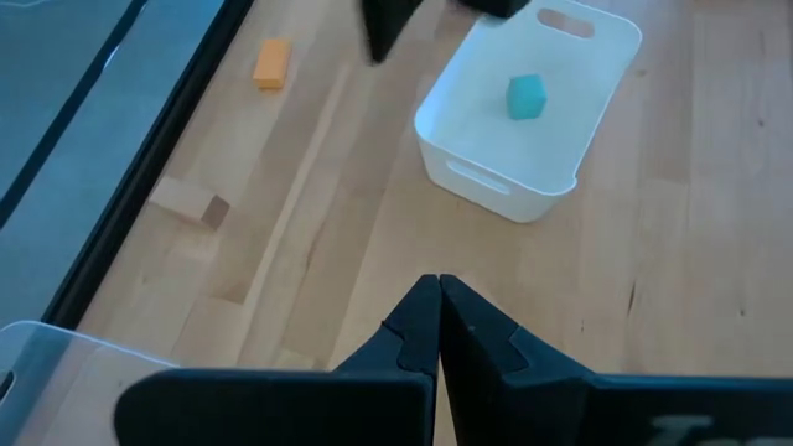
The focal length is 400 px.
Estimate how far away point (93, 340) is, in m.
0.364
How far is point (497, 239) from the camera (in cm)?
37.8
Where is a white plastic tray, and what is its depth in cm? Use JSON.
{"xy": [504, 161], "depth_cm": 40.3}
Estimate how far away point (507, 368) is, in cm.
6.0
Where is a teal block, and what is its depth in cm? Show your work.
Location: (527, 98)
Opposite edges: (525, 76), (528, 118)
Apparent size = √((528 − 525)² + (118 − 76)²) = 42 px
Actual size ≈ 4.2 cm
Distance from the camera = focal length × actual size / apparent size = 400 × 4.2 / 42 = 40.0 cm
